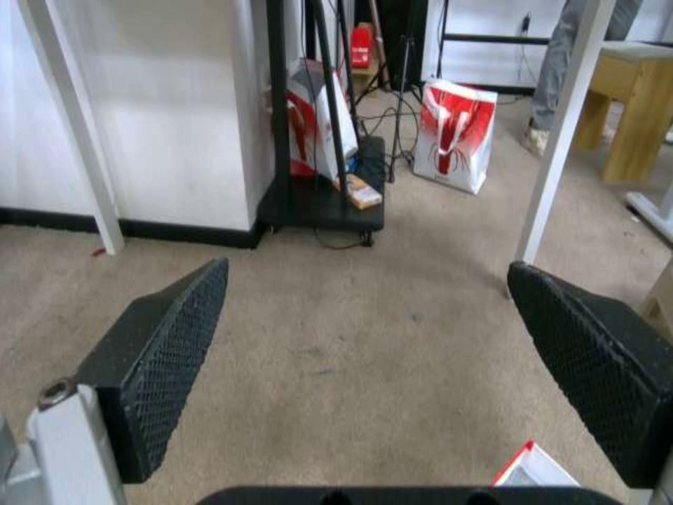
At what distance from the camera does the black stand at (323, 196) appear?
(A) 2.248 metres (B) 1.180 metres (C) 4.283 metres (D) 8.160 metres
(B)
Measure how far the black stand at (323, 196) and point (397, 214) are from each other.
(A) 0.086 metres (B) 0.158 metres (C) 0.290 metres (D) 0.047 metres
(C)
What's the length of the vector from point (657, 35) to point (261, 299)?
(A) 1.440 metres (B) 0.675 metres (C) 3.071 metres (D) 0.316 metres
(C)
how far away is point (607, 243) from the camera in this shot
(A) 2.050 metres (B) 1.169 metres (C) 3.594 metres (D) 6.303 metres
(B)
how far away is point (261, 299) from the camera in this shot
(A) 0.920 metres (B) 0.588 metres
(A)
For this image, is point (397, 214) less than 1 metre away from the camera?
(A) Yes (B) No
(B)
